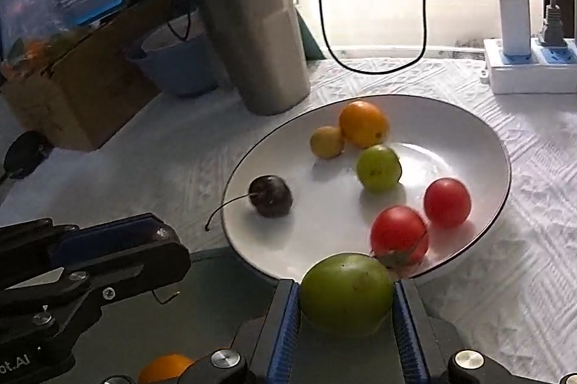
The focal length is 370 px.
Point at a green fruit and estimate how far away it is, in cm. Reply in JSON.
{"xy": [348, 291], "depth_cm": 11.0}
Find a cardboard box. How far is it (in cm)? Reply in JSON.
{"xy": [79, 100], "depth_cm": 35.9}
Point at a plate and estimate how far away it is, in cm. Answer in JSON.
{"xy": [439, 138], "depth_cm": 25.2}
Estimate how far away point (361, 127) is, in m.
0.26
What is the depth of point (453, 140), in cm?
24.4
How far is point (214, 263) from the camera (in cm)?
23.0
